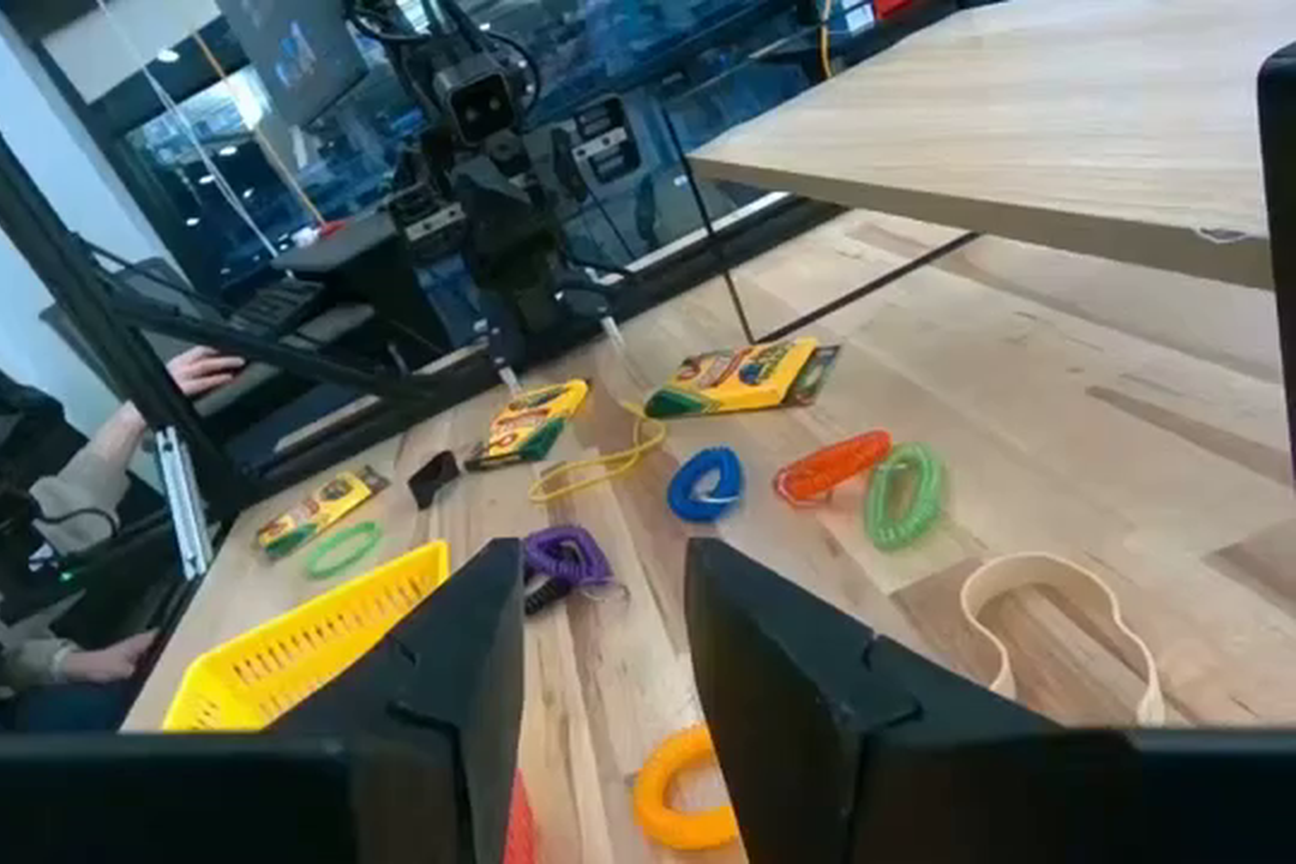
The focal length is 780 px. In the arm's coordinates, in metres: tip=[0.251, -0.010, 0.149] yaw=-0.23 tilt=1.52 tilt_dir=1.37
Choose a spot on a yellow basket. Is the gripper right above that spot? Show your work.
Yellow basket: pixel (274, 663)
Spot straight below the gripper: below the image
Error right in the image ≈ -0.235 m
Error up in the image ≈ 0.230 m
Image right, in the arm's axes = (cos(yaw), sin(yaw)) = (cos(-0.23), sin(-0.23)) = (0.974, -0.228)
Image up, in the arm's axes = (-sin(yaw), cos(yaw)) = (0.228, 0.974)
Move = error right × image right + error up × image up = -0.235 × (0.974, -0.228) + 0.230 × (0.228, 0.974) = (-0.176, 0.278) m
Goal = tip + move = (0.251, -0.010) + (-0.176, 0.278) = (0.075, 0.268) m
Distance to move = √((-0.176)² + 0.278²) = 0.329 m
Lined up (within 0.02 m)? 0.329 ≥ 0.02, so no
